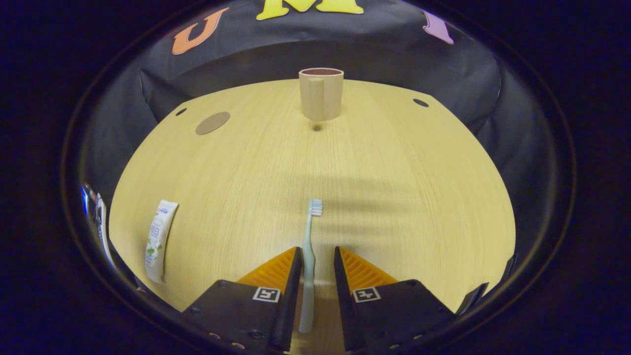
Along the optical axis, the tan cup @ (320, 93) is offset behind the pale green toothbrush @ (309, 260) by 6.7 cm.
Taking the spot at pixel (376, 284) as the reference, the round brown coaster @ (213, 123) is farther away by 21.3 cm.
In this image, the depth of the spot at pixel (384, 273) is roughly 8.6 cm.
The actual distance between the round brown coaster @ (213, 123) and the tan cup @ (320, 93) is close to 26.4 cm.
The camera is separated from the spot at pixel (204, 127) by 27.9 cm.
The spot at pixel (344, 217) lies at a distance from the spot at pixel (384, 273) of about 8.4 cm.
